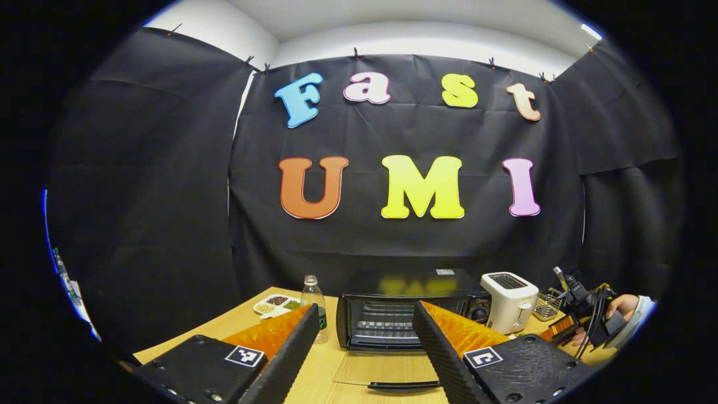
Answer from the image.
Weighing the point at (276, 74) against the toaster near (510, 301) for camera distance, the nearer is the toaster near (510, 301).
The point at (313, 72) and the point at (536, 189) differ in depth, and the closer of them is the point at (536, 189).
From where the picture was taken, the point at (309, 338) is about 11 centimeters away.
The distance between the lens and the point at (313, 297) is 41 centimeters.
